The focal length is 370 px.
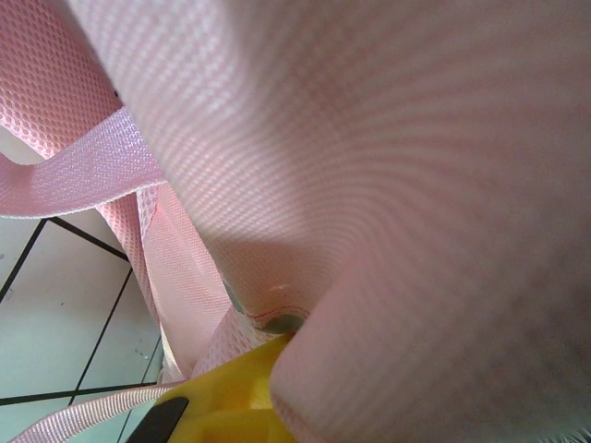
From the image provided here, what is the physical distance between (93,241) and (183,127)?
8.88 inches

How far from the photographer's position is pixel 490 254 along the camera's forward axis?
38 mm

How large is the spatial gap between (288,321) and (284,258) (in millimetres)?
25

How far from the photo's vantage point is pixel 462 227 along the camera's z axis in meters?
0.040

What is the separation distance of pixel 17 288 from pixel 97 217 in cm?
6.4

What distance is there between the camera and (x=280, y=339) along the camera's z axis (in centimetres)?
9.0

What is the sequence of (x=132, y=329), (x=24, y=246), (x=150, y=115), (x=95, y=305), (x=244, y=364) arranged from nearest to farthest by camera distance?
(x=150, y=115), (x=244, y=364), (x=24, y=246), (x=95, y=305), (x=132, y=329)

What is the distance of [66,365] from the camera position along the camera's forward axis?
0.804 feet

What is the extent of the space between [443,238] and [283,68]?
0.027m

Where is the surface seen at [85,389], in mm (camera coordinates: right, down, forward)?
(-156, 124, 271)

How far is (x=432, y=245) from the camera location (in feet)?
0.138

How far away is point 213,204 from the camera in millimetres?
61

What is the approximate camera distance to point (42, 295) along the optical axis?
211 mm

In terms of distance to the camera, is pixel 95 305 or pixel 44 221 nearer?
pixel 44 221

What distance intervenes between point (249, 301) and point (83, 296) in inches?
8.33

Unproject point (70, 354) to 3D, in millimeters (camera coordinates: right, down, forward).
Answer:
(-152, 89, 246)

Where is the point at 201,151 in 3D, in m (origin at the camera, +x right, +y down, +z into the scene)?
(-0.013, -0.010, 0.053)

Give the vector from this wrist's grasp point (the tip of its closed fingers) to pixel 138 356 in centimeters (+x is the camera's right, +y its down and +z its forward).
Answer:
(-14.5, 9.0, 24.4)

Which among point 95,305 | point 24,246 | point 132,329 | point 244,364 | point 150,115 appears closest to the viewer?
point 150,115

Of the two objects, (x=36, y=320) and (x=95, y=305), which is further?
(x=95, y=305)

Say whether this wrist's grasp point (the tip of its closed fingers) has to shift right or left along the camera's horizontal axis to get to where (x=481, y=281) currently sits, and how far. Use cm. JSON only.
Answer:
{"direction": "right", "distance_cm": 1.9}

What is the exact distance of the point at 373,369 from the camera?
50 millimetres

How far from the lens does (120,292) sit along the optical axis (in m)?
0.285

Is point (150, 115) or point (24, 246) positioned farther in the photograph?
point (24, 246)

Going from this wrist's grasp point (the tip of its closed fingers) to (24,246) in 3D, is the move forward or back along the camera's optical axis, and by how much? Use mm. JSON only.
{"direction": "forward", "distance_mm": 97}

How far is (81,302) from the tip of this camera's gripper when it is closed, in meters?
0.210
